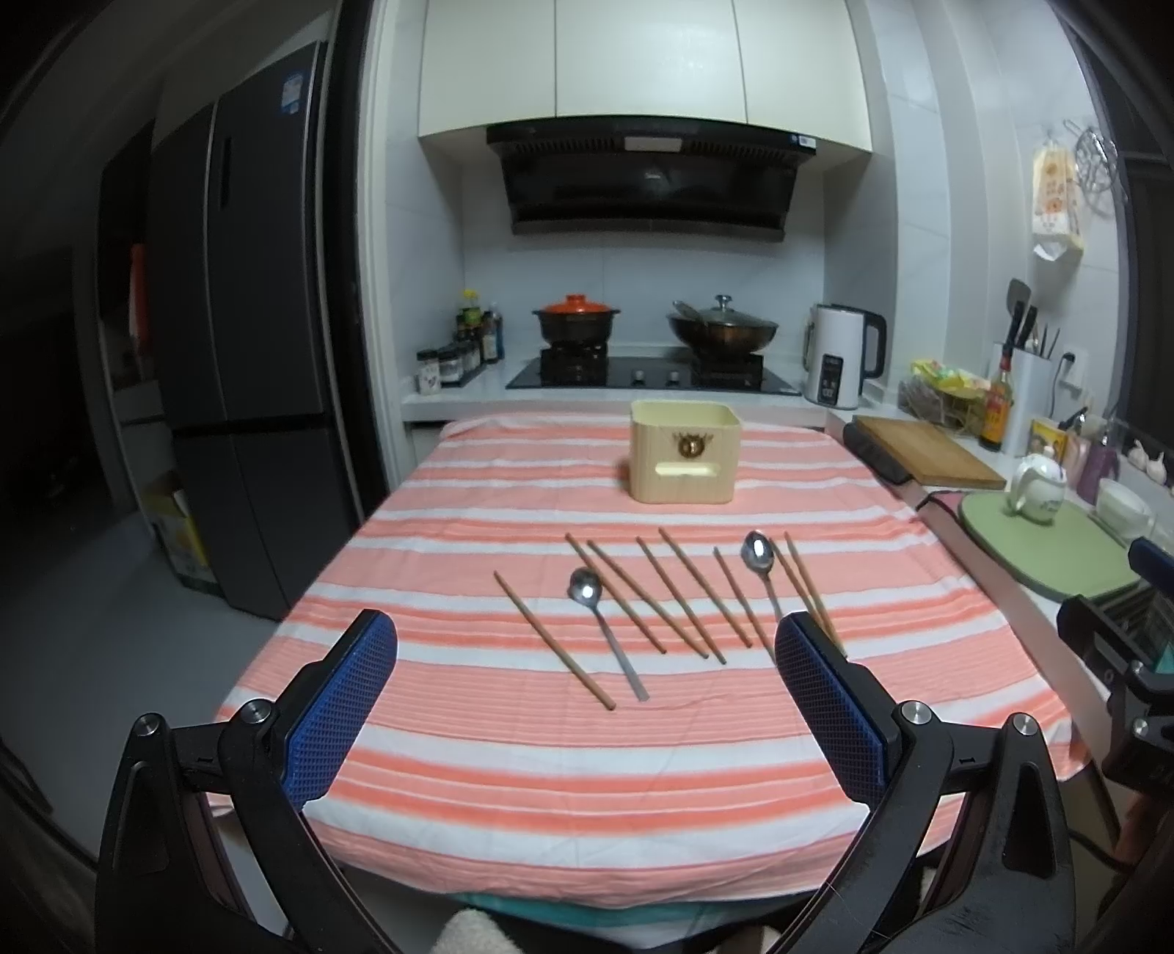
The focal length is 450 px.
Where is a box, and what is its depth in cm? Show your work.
Pixel: (687, 445)
Endpoints: (630, 452), (739, 452)
Apparent size = 739 − 630 = 109 px
Actual size ≈ 16.1 cm
Depth = focal length × actual size / apparent size = 450 × 16.1 / 109 = 66.5 cm
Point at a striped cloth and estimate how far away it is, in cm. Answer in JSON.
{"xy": [486, 776], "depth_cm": 28.4}
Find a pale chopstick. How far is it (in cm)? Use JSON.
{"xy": [609, 704], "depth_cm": 35.1}
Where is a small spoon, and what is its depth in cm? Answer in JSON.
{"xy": [585, 588], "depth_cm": 47.6}
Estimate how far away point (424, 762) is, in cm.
29.1
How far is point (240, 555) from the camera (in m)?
1.26
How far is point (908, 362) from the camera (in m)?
0.95
